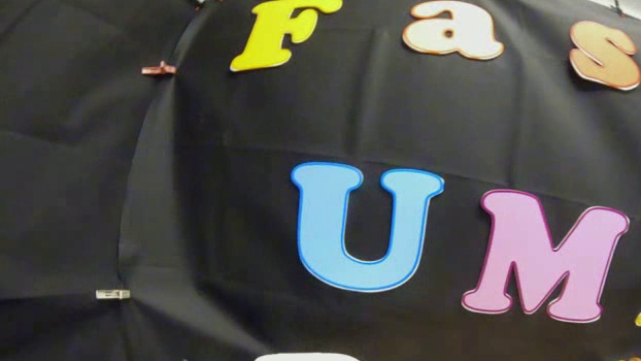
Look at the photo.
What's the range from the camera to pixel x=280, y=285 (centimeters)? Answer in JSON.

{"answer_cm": 76.7}

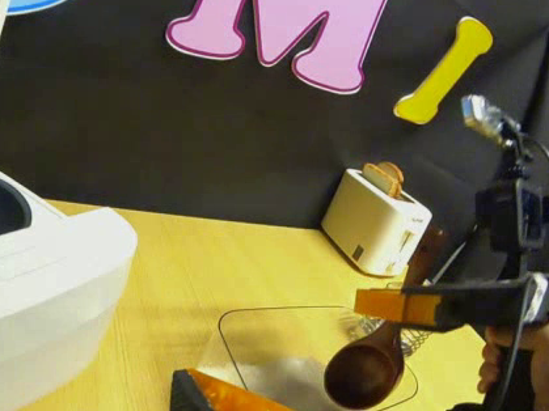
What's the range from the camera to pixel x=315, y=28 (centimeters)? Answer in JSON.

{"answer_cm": 58.6}

